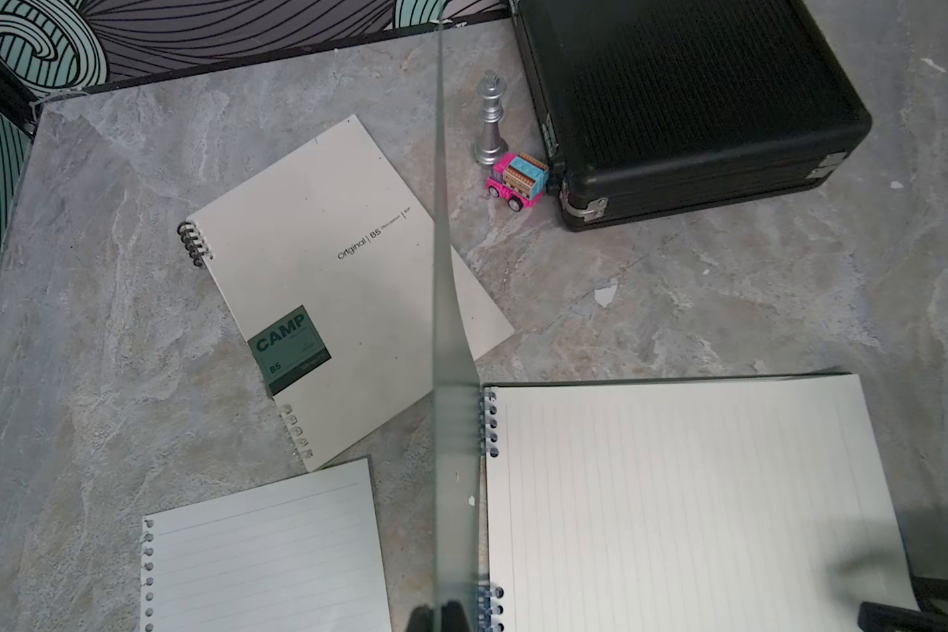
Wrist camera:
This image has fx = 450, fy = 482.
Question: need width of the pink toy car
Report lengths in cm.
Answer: 4.7

